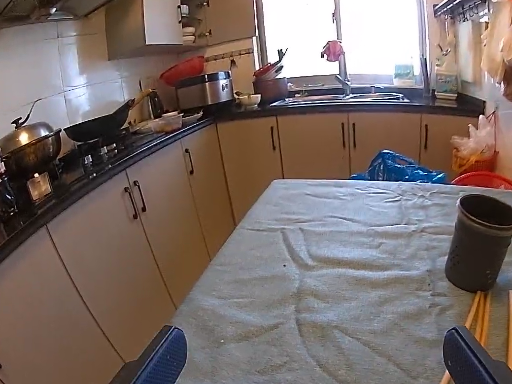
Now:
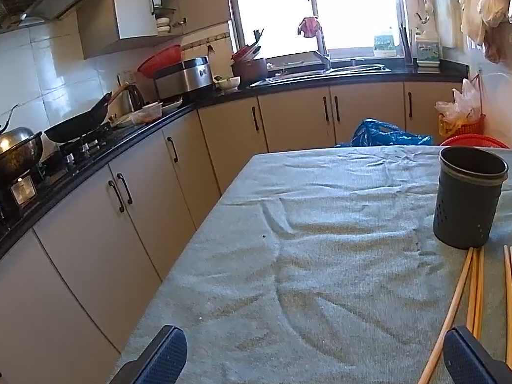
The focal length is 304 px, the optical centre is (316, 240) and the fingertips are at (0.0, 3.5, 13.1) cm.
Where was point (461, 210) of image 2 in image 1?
[473, 256]
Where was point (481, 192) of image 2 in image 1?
[493, 241]
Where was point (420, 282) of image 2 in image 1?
[430, 322]
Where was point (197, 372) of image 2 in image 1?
out of view
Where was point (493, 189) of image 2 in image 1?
[504, 239]
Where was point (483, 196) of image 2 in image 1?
[494, 245]
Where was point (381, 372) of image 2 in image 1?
out of view
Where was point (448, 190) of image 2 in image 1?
[462, 236]
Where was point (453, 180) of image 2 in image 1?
[468, 228]
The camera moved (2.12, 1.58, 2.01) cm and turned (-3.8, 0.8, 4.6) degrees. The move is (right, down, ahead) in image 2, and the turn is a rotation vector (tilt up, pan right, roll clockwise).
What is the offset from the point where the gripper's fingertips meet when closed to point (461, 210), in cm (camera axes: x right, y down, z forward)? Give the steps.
Same point in image 1: (473, 256)
Lens distortion: too large to triangulate
Depth by eye: about 30.5 cm
Right of the camera: about 16.0 cm
Down from the camera: about -3.2 cm
From the fingertips = (right, down, depth) - fingertips = (16.0, -3.2, 30.5) - (0.0, 3.5, 13.1) = (16.0, -6.7, 17.4) cm
Between the fingers? no
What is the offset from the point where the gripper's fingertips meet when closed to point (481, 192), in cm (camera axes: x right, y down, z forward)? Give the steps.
Same point in image 1: (493, 241)
Lens distortion: too large to triangulate
Depth by eye: about 28.1 cm
Right of the camera: about 17.3 cm
Down from the camera: about -4.9 cm
From the fingertips = (right, down, depth) - fingertips = (17.3, -4.9, 28.1) - (0.0, 3.5, 13.1) = (17.3, -8.4, 15.0) cm
Between the fingers? no
